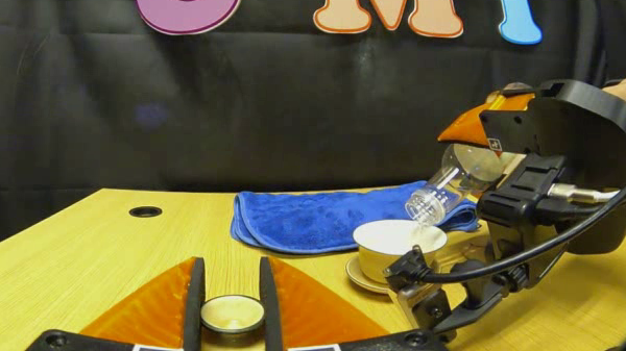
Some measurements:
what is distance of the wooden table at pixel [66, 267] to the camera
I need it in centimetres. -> 26.3
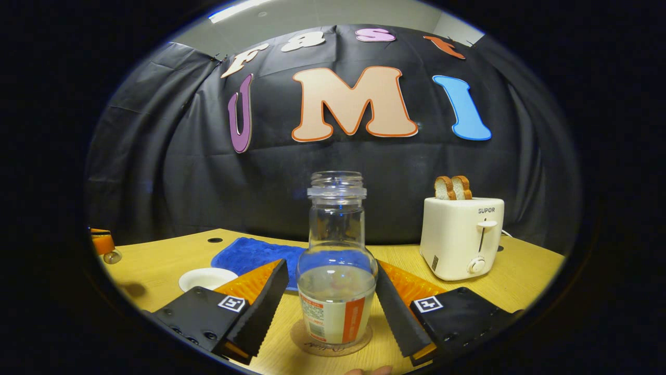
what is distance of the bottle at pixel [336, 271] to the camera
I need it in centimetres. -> 9.8
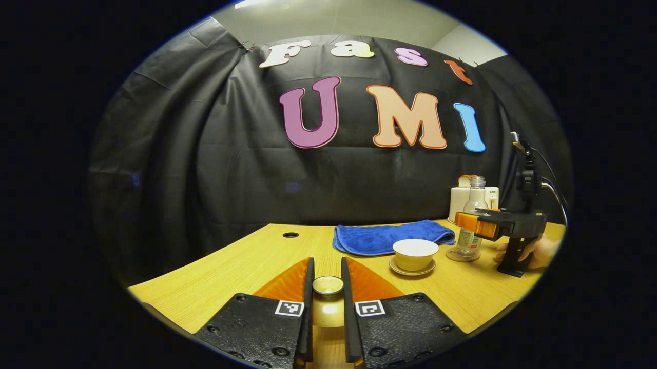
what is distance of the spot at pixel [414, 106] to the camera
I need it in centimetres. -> 54.4
